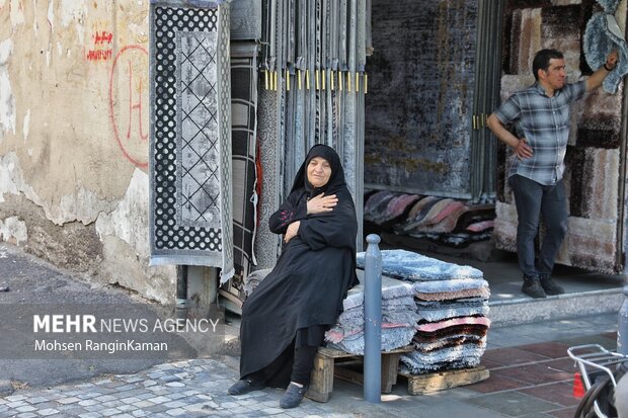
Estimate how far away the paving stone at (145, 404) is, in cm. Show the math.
Edges: (135, 406), (155, 403)
Real size ≈ 11.8 cm
Size in pixels = sqrt((155 - 135)^2 + (406 - 403)^2) = 20 px
Focal length ≈ 1970 px
Depth = focal length * real size / size in pixels = 1970 * 11.8 / 20 = 1162.3 cm
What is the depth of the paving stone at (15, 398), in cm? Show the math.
Edges: (1, 400), (26, 395)
Real size ≈ 15.0 cm
Size in pixels = sqrt((26 - 1)^2 + (400 - 395)^2) = 25 px
Depth = focal length * real size / size in pixels = 1970 * 15.0 / 25 = 1182.0 cm
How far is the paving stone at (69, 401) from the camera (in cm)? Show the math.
Edges: (57, 401), (80, 398)
Real size ≈ 13.3 cm
Size in pixels = sqrt((80 - 57)^2 + (401 - 398)^2) = 23 px
Depth = focal length * real size / size in pixels = 1970 * 13.3 / 23 = 1139.2 cm
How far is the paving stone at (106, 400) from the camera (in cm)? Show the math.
Edges: (96, 398), (117, 400)
Real size ≈ 12.5 cm
Size in pixels = sqrt((117 - 96)^2 + (400 - 398)^2) = 21 px
Depth = focal length * real size / size in pixels = 1970 * 12.5 / 21 = 1172.6 cm
